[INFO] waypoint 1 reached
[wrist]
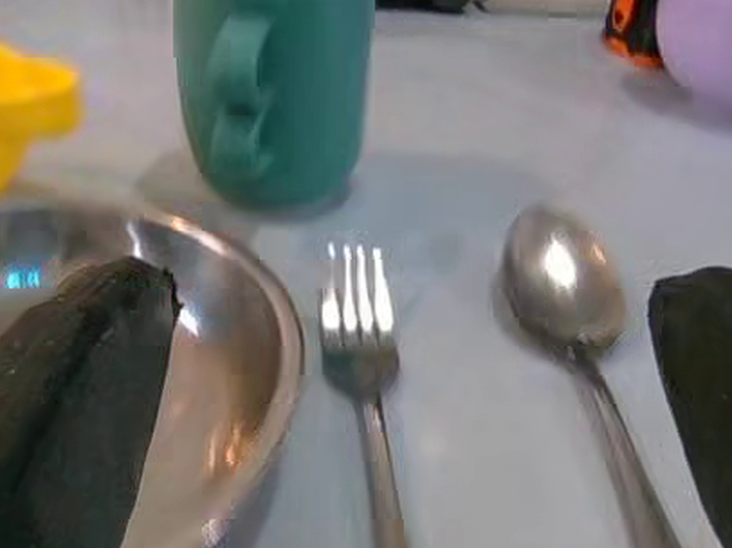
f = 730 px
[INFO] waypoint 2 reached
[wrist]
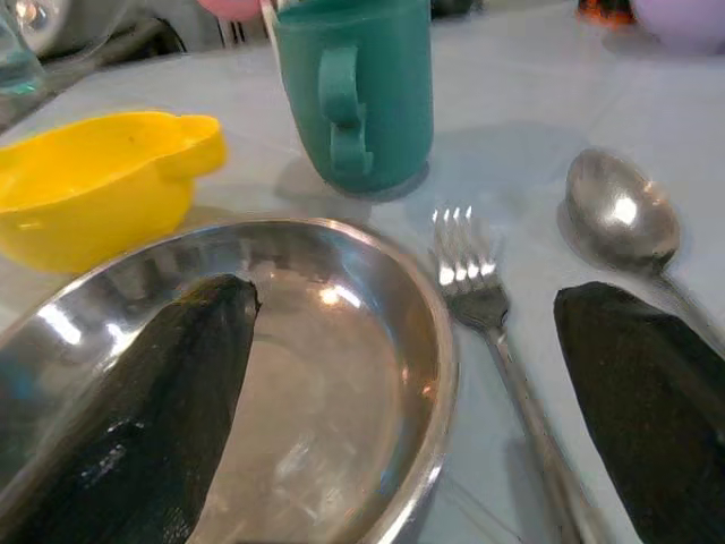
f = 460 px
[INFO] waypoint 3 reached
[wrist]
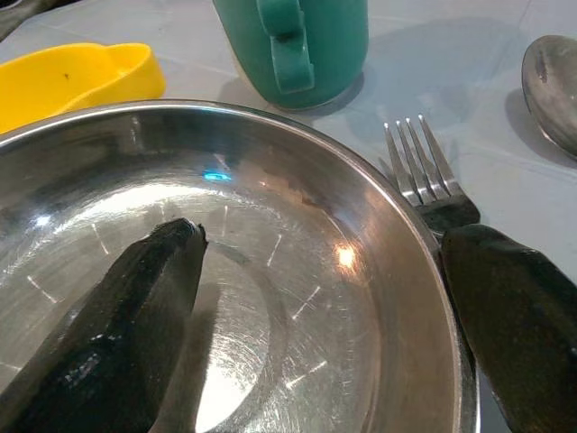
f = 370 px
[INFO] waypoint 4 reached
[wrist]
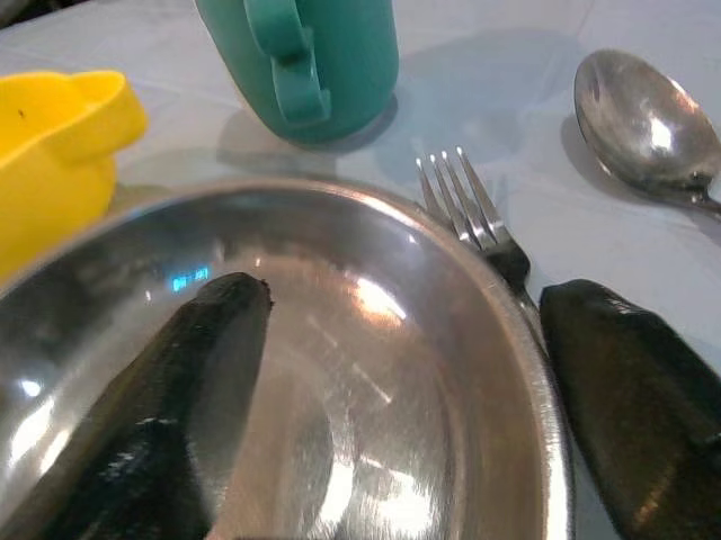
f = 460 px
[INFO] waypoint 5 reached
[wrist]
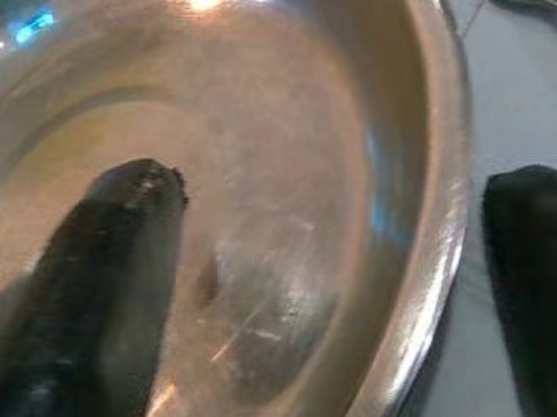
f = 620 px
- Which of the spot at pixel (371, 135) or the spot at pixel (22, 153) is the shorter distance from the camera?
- the spot at pixel (371, 135)
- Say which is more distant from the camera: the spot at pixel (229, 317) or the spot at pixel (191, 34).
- the spot at pixel (191, 34)
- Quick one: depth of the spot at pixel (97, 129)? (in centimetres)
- 15.3 centimetres
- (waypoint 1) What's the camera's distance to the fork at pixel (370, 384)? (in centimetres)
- 21.4 centimetres
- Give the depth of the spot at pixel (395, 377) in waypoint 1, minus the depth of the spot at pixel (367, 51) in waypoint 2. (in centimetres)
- 3.1 centimetres
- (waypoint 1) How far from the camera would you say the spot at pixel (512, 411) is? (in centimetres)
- 21.3 centimetres
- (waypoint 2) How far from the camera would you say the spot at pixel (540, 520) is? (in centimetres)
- 11.9 centimetres
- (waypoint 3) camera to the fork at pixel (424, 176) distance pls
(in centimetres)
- 15.0 centimetres
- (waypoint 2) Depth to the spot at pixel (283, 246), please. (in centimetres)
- 19.3 centimetres
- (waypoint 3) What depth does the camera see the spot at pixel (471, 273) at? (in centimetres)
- 8.3 centimetres
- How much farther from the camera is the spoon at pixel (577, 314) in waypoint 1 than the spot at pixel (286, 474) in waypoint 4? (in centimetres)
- 11.3 centimetres
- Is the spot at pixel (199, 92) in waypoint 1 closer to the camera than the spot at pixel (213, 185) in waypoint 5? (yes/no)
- no
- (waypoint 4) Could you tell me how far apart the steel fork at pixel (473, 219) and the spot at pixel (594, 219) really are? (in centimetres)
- 3.9 centimetres
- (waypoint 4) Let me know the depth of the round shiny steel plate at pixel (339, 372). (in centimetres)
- 13.2 centimetres
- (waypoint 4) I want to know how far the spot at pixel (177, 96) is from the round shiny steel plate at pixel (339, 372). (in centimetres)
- 23.3 centimetres
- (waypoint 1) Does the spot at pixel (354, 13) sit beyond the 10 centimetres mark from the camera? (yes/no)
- yes
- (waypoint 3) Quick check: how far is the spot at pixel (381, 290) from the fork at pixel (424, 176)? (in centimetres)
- 6.0 centimetres
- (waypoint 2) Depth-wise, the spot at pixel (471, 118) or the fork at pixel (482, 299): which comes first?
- the fork at pixel (482, 299)
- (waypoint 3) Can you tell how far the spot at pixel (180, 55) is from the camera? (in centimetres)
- 30.3 centimetres
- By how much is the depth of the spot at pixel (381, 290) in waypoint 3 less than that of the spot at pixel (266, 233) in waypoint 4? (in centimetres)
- 3.8 centimetres
